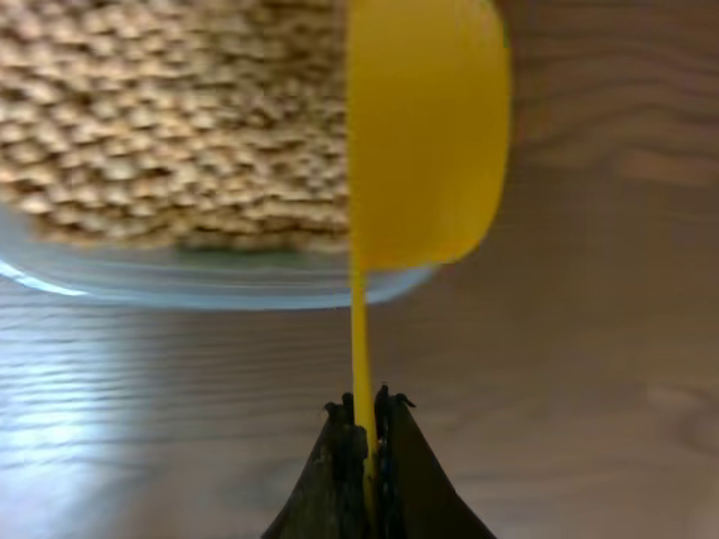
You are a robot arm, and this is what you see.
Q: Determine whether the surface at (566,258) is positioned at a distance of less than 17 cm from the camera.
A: no
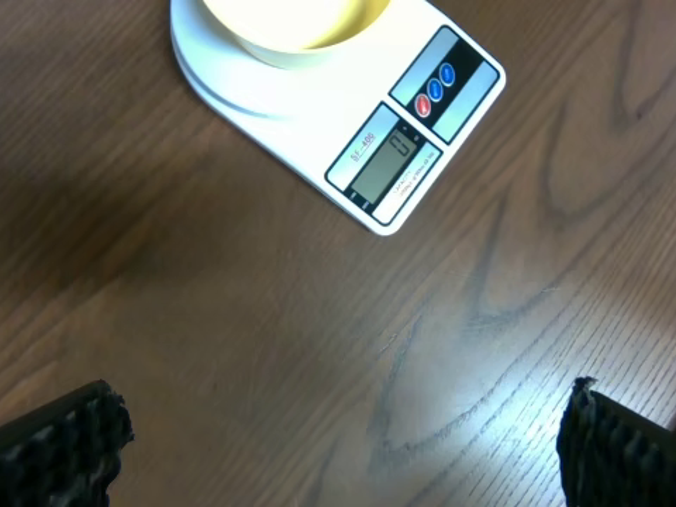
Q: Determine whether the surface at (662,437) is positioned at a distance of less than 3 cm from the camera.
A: no
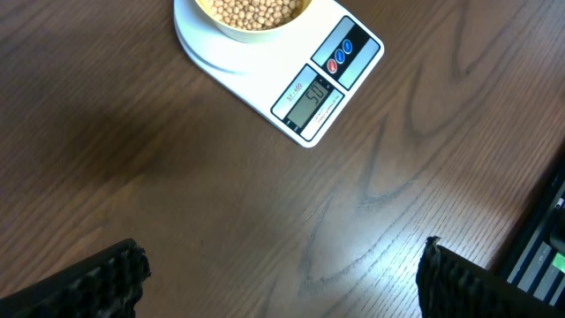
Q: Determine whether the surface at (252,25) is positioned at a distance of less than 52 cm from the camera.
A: yes
